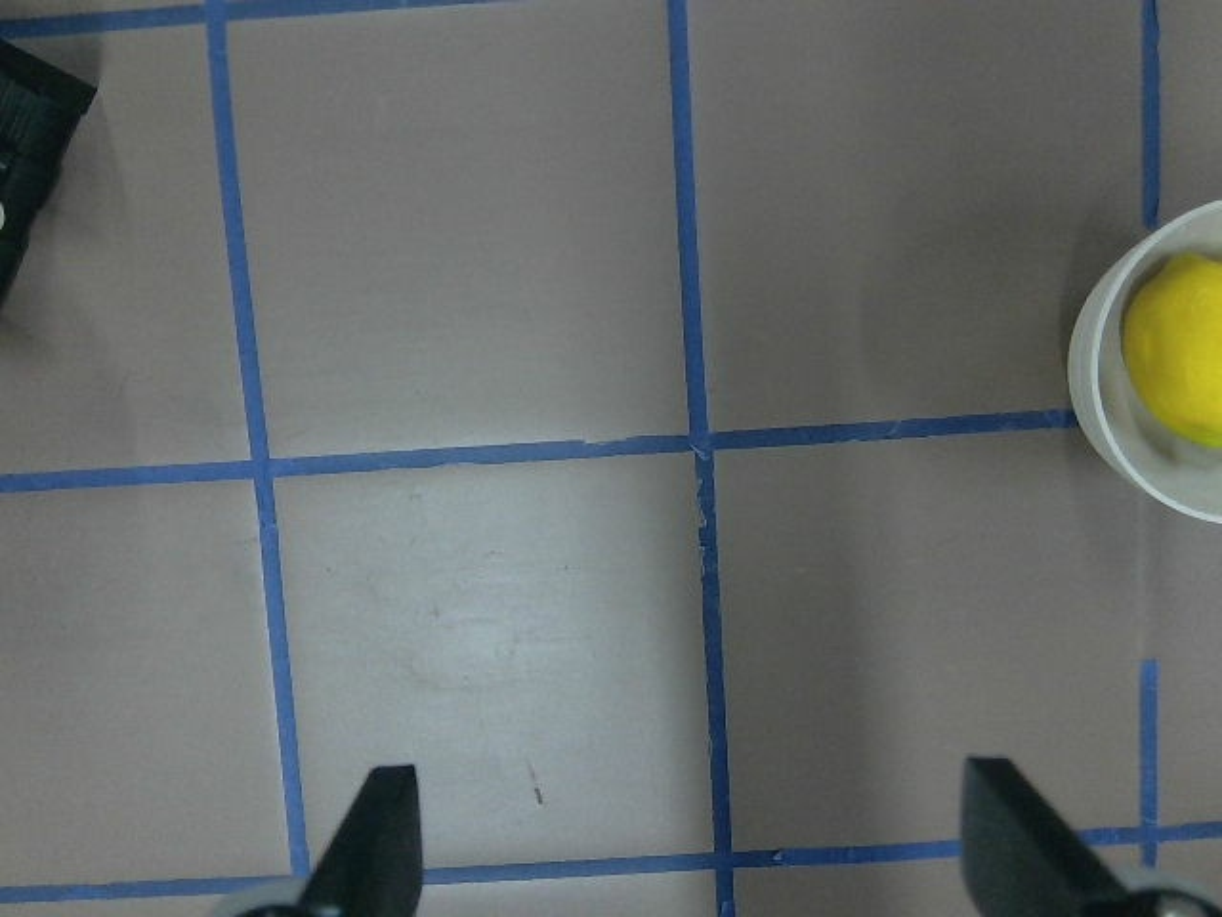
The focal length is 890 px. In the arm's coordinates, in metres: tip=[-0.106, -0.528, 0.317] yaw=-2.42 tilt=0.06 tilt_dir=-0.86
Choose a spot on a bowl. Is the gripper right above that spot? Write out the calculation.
Bowl: at (1177, 469)
Going straight down, the gripper lands at: (644, 533)
Gap right in the image ~ 0.287 m
Gap up in the image ~ 0.029 m
Image right, in the arm's axes = (cos(yaw), sin(yaw)) = (cos(-2.42), sin(-2.42)) = (-0.751, -0.661)
Image up, in the arm's axes = (-sin(yaw), cos(yaw)) = (0.661, -0.751)
Move = gap right * image right + gap up * image up = 0.287 * (-0.751, -0.661) + 0.029 * (0.661, -0.751) = (-0.196, -0.211) m
Target = tip + move = (-0.106, -0.528) + (-0.196, -0.211) = (-0.302, -0.739) m
Length of the move = sqrt((-0.196)**2 + (-0.211)**2) = 0.288 m
Lined up (within 0.02 m)? 0.288 >= 0.02, so no
